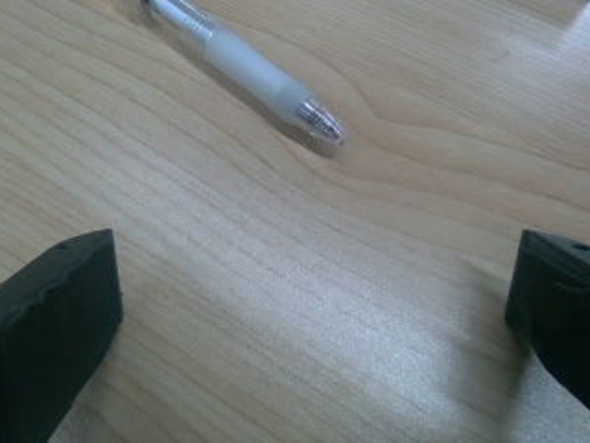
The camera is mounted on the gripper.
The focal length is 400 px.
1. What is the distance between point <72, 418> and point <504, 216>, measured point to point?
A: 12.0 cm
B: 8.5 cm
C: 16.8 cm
A
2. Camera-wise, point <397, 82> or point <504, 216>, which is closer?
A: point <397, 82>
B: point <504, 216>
B
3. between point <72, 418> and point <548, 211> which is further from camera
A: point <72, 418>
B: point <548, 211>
B
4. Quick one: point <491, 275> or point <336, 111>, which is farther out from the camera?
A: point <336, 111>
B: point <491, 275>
A
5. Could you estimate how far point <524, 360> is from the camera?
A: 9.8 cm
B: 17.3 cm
A
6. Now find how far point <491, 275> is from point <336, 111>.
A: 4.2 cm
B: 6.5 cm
B
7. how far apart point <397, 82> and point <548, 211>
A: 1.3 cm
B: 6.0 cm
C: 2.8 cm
B
